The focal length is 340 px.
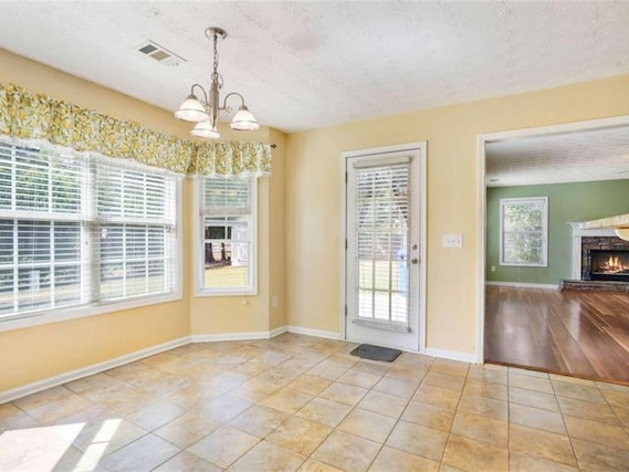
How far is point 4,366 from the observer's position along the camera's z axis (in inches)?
95.8

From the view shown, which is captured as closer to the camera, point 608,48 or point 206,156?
point 608,48

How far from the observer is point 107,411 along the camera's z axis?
2.31 m

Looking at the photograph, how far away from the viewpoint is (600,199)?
7152 millimetres

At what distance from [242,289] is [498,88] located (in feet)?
10.6

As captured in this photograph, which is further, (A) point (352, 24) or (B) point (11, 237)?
(B) point (11, 237)

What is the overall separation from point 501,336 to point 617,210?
5.20 m

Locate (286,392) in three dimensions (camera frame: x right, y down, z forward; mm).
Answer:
(-212, 1202, 2615)

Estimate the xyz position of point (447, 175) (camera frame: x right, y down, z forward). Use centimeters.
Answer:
(132, -60, 340)

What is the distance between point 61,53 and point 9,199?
1.12 metres

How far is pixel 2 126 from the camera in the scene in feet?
7.57

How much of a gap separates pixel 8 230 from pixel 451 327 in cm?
380

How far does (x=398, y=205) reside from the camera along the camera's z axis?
3625mm

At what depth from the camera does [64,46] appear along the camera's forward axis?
2.35 meters

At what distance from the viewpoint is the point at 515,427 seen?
7.07 feet

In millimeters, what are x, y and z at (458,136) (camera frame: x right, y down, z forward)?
(1403, -972, 3350)

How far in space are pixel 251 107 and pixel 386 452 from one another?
307 centimetres

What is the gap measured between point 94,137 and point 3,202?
0.82 meters

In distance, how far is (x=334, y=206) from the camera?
13.1ft

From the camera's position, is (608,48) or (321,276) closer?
(608,48)

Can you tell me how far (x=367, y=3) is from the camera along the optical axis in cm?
190

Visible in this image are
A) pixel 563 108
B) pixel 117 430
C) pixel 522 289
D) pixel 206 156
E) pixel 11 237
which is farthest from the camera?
pixel 522 289

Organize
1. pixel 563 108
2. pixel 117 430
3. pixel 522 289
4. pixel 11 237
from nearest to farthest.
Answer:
pixel 117 430, pixel 11 237, pixel 563 108, pixel 522 289
